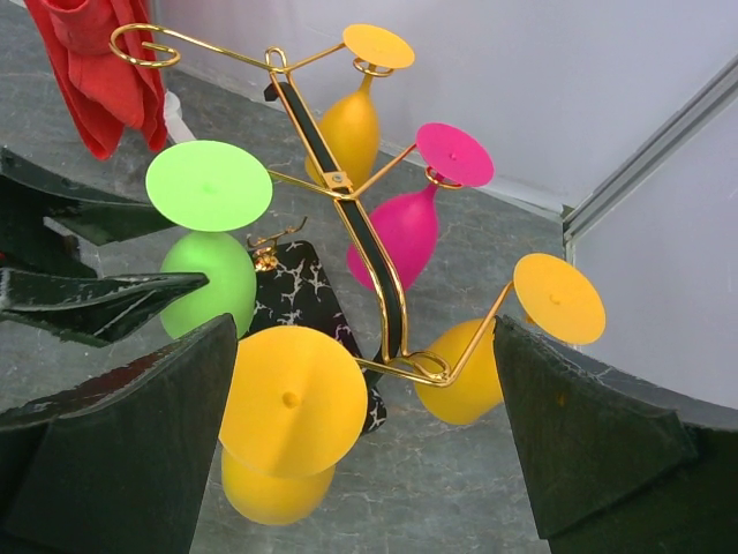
1. From where this photo was taken, how far away is the point at (349, 399), in cm?
I'd say 22.3 cm.
2. Find the distance between the point at (663, 170) and the camera. Answer in cm.
It's about 66.3 cm away.
3. Guess how far the point at (91, 261) is from the lens. Answer in cm.
Around 53.4 cm.
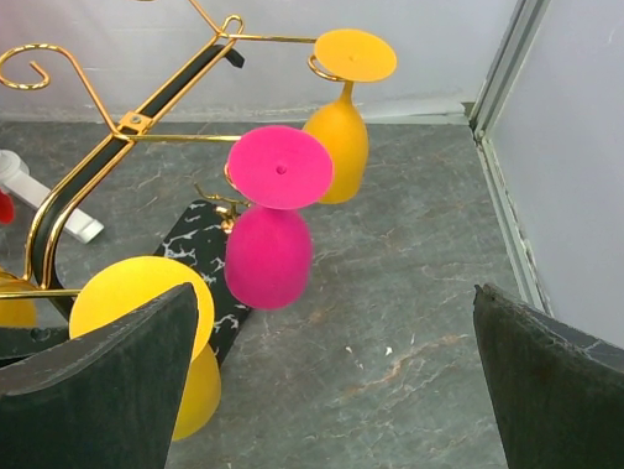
4. From where this photo was taken, how far away is the point at (527, 331), in cm?
I'd say 10.6 cm.
5. Find the distance between the point at (262, 374) and the camera. Answer in cm.
It's about 54.4 cm away.
6. Guess how far the point at (472, 203) is from the lens. Answer in cm.
Around 69.2 cm.
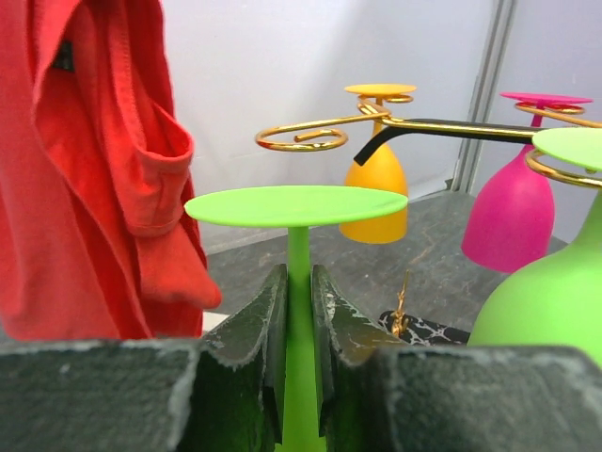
7. From where this photo was taken, how far away is the point at (561, 193), in cm?
I'd say 67.2 cm.
8. Find the distance between the point at (379, 271) and the camera. Answer in cm.
It's about 56.3 cm away.
9. Guess how far the point at (133, 206) is from the lens. Answer in cm.
Around 21.3 cm.
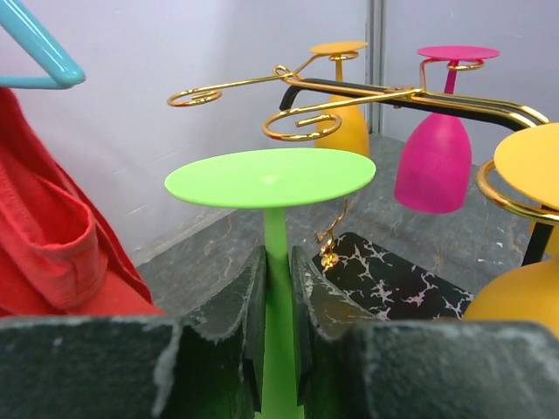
10. From where this photo was taken, how far away is the point at (353, 262), in cm?
I'd say 48.0 cm.
11. Find the distance between the point at (438, 183) and the camera. Answer in cm.
It's about 36.8 cm away.
12. Guess how far the point at (438, 53) is from the lens. Answer in cm.
Around 33.3 cm.
